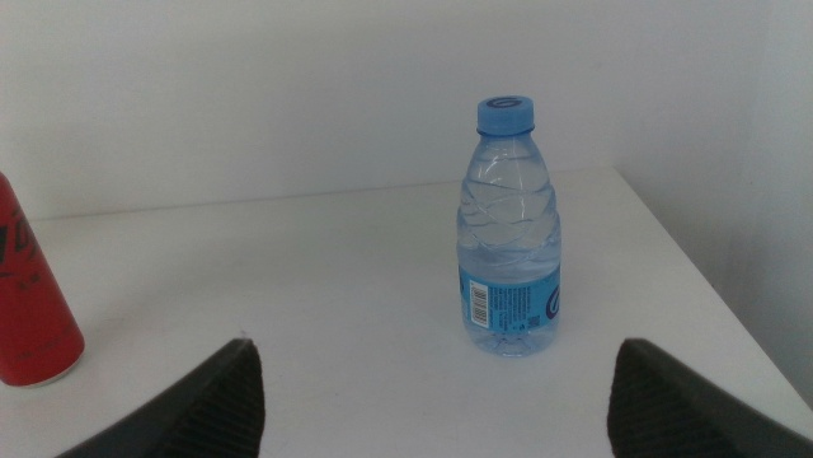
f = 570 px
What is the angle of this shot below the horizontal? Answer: approximately 28 degrees
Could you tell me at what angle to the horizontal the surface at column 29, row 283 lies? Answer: approximately 84 degrees
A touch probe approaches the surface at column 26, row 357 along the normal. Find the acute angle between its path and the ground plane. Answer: approximately 5 degrees
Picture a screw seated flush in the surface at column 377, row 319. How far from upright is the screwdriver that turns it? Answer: approximately 0 degrees
